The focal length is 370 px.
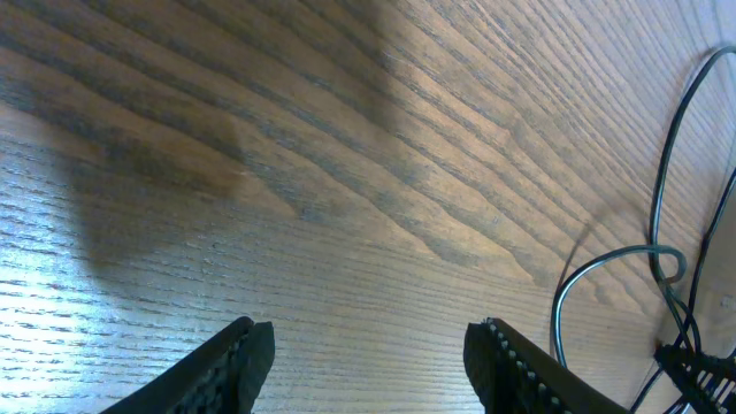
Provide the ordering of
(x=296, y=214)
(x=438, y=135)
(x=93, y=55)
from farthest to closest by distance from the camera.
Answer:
1. (x=438, y=135)
2. (x=296, y=214)
3. (x=93, y=55)

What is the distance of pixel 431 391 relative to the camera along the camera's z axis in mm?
204

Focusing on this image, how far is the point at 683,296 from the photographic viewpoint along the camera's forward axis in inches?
14.70

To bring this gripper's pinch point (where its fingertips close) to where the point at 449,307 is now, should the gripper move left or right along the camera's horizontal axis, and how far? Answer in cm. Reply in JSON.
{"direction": "right", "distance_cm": 4.2}

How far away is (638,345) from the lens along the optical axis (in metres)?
0.344

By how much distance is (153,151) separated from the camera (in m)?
0.110

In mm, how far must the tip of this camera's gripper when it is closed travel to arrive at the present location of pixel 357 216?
64

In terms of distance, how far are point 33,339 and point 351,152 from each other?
0.372 feet

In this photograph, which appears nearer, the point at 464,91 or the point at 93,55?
the point at 93,55

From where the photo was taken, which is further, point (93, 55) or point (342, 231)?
point (342, 231)

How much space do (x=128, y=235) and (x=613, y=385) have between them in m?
0.399

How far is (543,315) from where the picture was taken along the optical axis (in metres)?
0.244

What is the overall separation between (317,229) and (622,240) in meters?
0.248

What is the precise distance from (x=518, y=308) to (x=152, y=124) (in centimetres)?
21.2

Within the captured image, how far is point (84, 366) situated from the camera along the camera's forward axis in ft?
0.374

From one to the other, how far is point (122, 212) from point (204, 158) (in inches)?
1.10

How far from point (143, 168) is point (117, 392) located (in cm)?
7.5

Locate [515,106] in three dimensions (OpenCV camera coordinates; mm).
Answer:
(71, -50, 184)

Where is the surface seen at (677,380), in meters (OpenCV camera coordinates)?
(0.289, 0.163, 0.349)

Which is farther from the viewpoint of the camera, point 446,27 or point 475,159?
point 475,159

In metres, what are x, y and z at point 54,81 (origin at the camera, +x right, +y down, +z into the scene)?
(-0.081, -0.033, 0.095)

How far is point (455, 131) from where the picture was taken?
16.8 centimetres

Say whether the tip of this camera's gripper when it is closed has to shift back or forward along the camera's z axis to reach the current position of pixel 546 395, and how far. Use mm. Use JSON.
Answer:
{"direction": "back", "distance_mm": 30}

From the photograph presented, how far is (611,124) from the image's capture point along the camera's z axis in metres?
0.231

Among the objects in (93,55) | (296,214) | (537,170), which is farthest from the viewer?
(537,170)

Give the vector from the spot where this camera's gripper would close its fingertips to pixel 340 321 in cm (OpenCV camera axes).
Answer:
(-1.2, 1.5, 6.5)

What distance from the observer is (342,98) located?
13.6 centimetres
